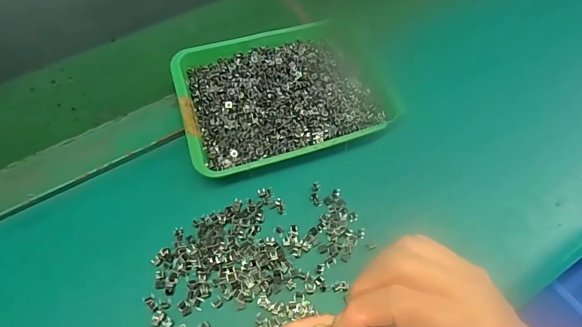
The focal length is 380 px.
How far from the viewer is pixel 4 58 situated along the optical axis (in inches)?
19.95

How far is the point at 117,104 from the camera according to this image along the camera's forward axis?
0.43 metres

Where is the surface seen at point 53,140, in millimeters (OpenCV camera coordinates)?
(-256, -25, 407)

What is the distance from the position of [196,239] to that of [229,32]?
0.843 ft

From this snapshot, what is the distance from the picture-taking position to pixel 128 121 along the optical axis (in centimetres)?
41.5

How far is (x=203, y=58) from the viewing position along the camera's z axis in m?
0.43

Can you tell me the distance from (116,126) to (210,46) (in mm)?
136

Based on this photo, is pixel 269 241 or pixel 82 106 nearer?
pixel 269 241

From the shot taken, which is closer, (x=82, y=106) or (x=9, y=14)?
(x=82, y=106)

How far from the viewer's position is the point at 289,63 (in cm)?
41.3

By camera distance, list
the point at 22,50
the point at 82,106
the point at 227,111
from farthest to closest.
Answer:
the point at 22,50
the point at 82,106
the point at 227,111

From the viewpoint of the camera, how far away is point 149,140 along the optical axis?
389 millimetres

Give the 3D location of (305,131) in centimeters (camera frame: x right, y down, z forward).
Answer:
(1.4, -3.2, 37.3)

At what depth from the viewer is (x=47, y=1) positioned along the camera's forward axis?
1.931 feet

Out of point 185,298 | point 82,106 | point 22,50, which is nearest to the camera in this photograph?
point 185,298

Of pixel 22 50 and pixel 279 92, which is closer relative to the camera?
pixel 279 92

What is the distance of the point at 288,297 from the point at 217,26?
1.083 ft

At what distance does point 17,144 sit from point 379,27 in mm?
778

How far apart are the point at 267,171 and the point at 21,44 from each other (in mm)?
429

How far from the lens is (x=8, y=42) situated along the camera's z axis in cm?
52.8

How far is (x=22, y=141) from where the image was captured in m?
0.41

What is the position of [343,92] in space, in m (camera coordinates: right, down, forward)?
(0.055, -0.074, 0.397)

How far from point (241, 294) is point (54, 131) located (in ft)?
0.93
